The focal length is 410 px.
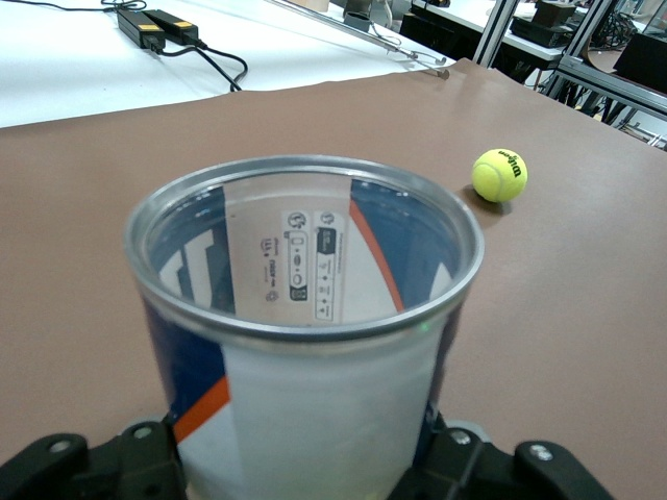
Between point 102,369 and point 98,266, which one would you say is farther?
point 98,266

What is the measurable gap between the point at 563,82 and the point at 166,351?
74.73 inches

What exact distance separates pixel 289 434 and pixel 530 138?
78.4 centimetres

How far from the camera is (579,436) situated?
0.298 m

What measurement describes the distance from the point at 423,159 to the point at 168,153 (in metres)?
0.341

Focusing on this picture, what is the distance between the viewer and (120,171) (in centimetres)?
41.9

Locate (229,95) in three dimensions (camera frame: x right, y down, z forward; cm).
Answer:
(-16.2, -24.1, 60.8)

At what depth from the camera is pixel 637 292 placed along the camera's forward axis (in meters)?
0.450

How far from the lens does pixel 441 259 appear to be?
13.3cm

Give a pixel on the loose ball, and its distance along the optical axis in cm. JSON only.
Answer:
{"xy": [498, 175], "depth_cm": 49.4}

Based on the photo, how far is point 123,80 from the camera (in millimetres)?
584

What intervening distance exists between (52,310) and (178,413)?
0.798 feet

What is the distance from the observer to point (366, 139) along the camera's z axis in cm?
59.2

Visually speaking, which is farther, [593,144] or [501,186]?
[593,144]

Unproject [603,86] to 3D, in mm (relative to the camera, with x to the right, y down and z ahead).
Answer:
(1003, -629, 1502)

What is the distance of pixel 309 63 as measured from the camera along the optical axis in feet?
2.611

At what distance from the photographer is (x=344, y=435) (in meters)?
0.094

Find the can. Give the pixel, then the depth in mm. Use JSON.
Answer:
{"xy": [313, 396], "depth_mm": 86}

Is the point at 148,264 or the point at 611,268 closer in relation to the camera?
the point at 148,264
